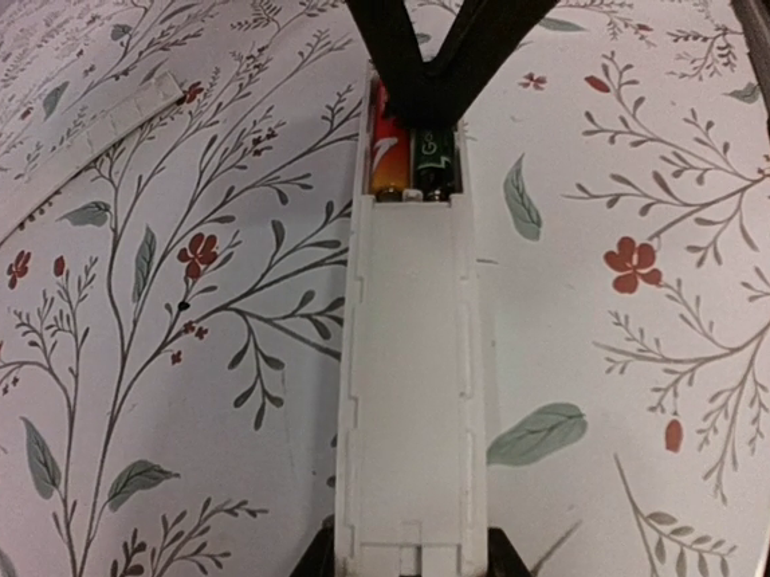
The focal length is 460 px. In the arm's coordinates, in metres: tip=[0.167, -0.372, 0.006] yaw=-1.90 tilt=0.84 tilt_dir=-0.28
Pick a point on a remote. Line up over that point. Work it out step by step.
Remote: at (409, 404)
Where the gripper would land: (410, 547)
Offset right in the image ≈ 0.001 m
Offset up in the image ≈ 0.030 m
Image right, in the arm's axes = (cos(yaw), sin(yaw)) = (cos(-1.90), sin(-1.90)) = (-0.323, -0.946)
Image up, in the arm's axes = (-sin(yaw), cos(yaw)) = (0.946, -0.323)
Move = offset right × image right + offset up × image up = 0.001 × (-0.323, -0.946) + 0.030 × (0.946, -0.323) = (0.028, -0.011) m
Target = tip + move = (0.167, -0.372) + (0.028, -0.011) = (0.195, -0.383) m
Distance to move = √(0.028² + (-0.011)²) = 0.030 m
Lined up before the move (within 0.02 m)? 0.030 ≥ 0.02, so no
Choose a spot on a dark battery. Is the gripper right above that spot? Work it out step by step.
Dark battery: at (435, 153)
Where the gripper would land: (410, 547)
Offset right in the image ≈ 0.008 m
Offset up in the image ≈ 0.094 m
Image right, in the arm's axes = (cos(yaw), sin(yaw)) = (cos(-1.90), sin(-1.90)) = (-0.323, -0.946)
Image up, in the arm's axes = (-sin(yaw), cos(yaw)) = (0.946, -0.323)
Move = offset right × image right + offset up × image up = 0.008 × (-0.323, -0.946) + 0.094 × (0.946, -0.323) = (0.086, -0.038) m
Target = tip + move = (0.167, -0.372) + (0.086, -0.038) = (0.253, -0.410) m
Distance to move = √(0.086² + (-0.038)²) = 0.094 m
Lined up (within 0.02 m)? 0.094 ≥ 0.02, so no
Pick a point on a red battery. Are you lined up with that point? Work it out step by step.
Red battery: at (388, 141)
Where the gripper would land: (410, 547)
Offset right in the image ≈ -0.004 m
Offset up in the image ≈ 0.098 m
Image right, in the arm's axes = (cos(yaw), sin(yaw)) = (cos(-1.90), sin(-1.90)) = (-0.323, -0.946)
Image up, in the arm's axes = (-sin(yaw), cos(yaw)) = (0.946, -0.323)
Move = offset right × image right + offset up × image up = -0.004 × (-0.323, -0.946) + 0.098 × (0.946, -0.323) = (0.094, -0.028) m
Target = tip + move = (0.167, -0.372) + (0.094, -0.028) = (0.261, -0.400) m
Distance to move = √(0.094² + (-0.028)²) = 0.098 m
Lined up (within 0.02 m)? 0.098 ≥ 0.02, so no
